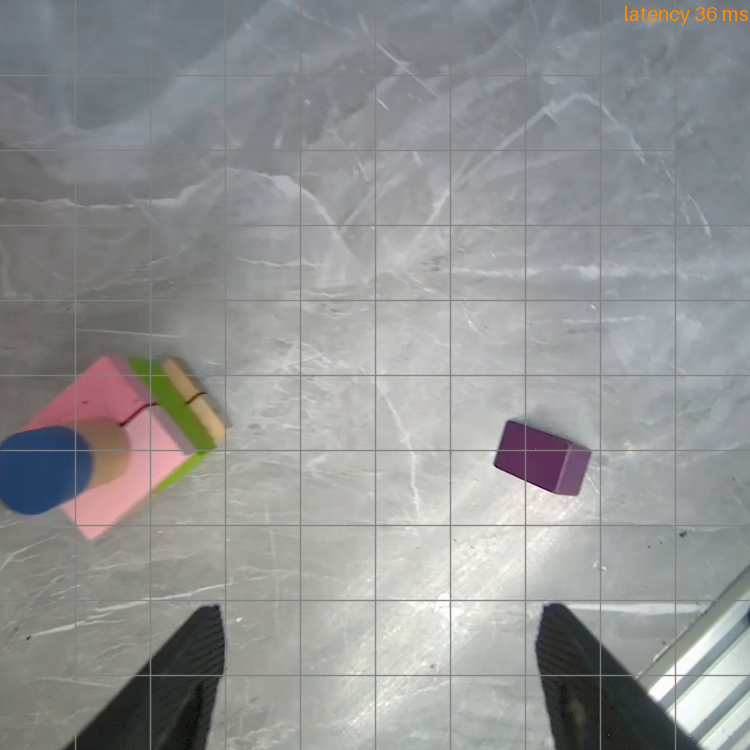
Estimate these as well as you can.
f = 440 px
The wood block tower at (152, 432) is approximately 0.06 m in width.
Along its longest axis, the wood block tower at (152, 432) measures 0.11 m.
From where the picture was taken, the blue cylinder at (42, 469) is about 0.17 m away.
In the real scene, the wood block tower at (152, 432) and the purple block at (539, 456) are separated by 0.21 m, point to point.
